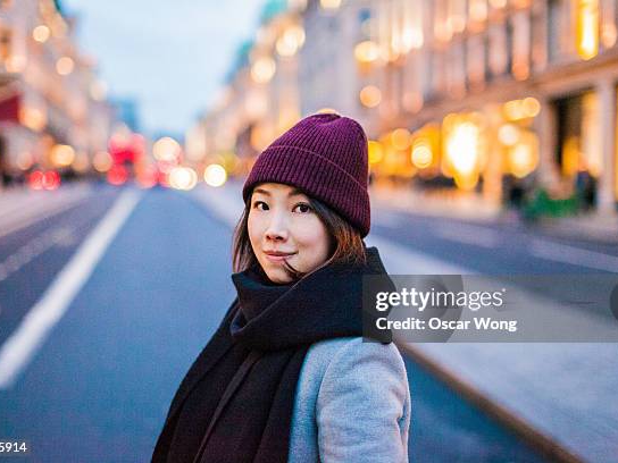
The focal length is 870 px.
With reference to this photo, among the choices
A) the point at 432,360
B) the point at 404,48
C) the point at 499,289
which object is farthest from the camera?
the point at 404,48

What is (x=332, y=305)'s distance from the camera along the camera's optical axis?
69.2 inches

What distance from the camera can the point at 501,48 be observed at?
34.8 m

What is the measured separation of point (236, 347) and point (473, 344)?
4522 mm

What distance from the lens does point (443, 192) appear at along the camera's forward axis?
36592 millimetres

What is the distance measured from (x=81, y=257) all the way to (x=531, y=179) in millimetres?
16353

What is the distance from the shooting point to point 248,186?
193 centimetres

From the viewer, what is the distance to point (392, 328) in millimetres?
1841

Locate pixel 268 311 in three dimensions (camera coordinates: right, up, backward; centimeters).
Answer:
(-8, -16, -176)

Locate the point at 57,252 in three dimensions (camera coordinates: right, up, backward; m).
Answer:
(-3.79, -0.32, -13.13)

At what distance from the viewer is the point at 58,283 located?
32.0 ft

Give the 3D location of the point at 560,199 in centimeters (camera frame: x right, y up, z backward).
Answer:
(655, 84, -2283)

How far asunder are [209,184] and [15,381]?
7364 centimetres

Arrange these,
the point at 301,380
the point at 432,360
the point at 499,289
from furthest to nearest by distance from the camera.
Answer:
the point at 432,360 → the point at 499,289 → the point at 301,380

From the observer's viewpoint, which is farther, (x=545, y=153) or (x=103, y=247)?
(x=545, y=153)

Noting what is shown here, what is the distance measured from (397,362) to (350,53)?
5943 cm

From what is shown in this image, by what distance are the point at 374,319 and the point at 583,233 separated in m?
18.9

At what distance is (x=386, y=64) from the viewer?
5146cm

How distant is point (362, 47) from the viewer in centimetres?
5804

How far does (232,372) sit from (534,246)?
49.8ft

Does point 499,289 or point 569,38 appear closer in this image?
point 499,289

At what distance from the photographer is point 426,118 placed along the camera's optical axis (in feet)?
142
